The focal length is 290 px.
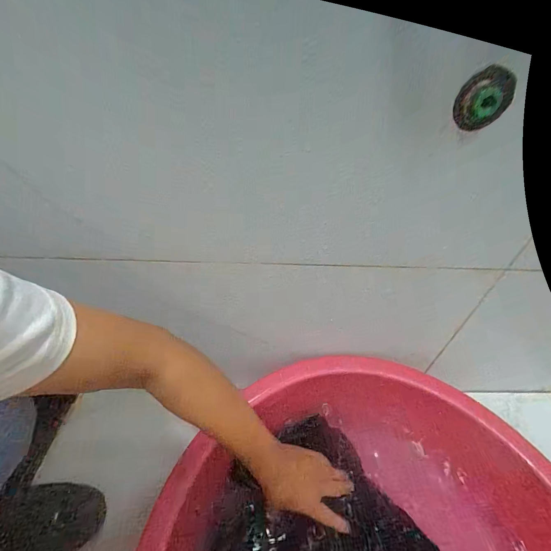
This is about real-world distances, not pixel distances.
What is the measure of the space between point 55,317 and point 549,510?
58.6cm

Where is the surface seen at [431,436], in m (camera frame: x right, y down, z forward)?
(0.239, 0.246, 0.446)

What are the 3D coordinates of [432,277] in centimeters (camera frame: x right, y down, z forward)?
(19.8, 0.3, 36.6)

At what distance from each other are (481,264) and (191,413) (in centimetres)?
38.0

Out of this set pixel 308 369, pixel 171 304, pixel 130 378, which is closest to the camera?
pixel 130 378

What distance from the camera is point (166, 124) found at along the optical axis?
0.16 m

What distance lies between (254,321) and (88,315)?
0.23 metres

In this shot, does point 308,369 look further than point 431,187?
Yes

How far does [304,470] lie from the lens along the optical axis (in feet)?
1.27

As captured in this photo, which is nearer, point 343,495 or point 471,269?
point 471,269

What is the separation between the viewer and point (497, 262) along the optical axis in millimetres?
355

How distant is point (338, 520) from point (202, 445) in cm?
21.5

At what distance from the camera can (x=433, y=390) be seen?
17.60 inches

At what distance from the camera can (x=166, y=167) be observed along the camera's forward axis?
0.22m

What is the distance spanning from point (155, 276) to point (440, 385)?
44.8cm

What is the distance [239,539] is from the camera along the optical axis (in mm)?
384

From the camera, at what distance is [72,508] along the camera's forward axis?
43.1cm

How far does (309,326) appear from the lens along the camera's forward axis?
436 millimetres

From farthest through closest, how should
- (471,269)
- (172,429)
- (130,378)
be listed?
(172,429)
(471,269)
(130,378)

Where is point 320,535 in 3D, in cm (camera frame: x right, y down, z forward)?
(6.1, 34.7, 38.8)

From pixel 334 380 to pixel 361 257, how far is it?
239 mm

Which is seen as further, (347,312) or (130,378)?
(347,312)

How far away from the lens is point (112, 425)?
49.0 centimetres
